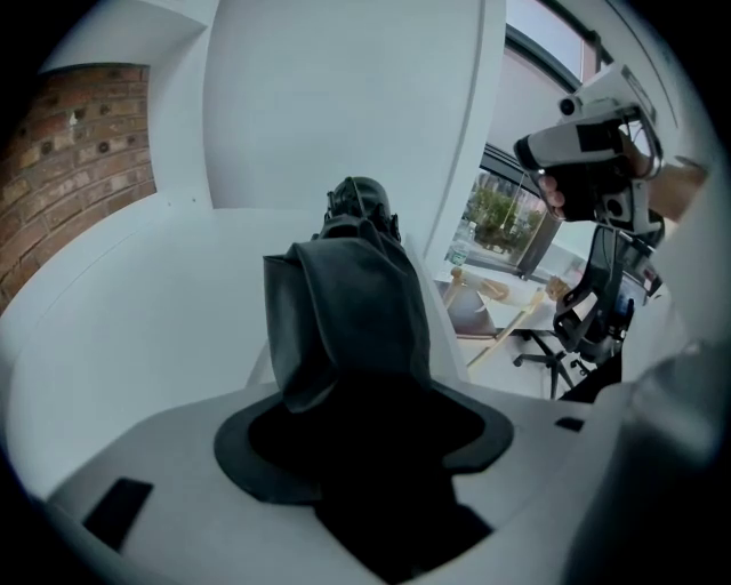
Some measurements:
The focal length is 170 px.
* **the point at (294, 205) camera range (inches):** 25.4
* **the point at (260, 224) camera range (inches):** 11.2
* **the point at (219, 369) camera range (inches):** 3.7
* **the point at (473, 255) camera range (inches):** 44.8
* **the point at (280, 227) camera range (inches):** 10.9
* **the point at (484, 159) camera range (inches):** 26.7
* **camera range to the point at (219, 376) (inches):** 3.6
